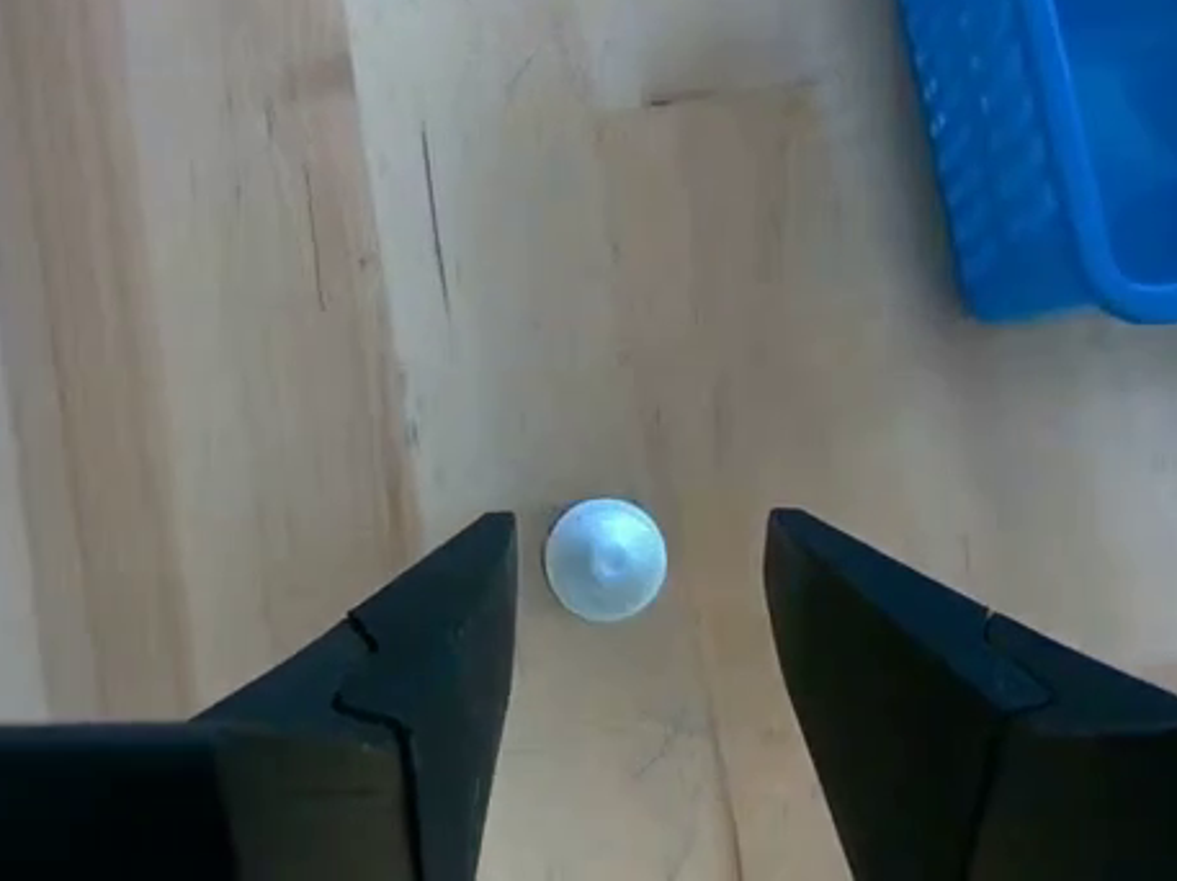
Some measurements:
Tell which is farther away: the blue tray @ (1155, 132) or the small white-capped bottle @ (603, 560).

The blue tray, by depth.

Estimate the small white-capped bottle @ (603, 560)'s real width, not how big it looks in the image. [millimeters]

Probably around 18 mm.

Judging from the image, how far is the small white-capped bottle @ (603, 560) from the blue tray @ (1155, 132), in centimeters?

Straight line: 14.4 cm.

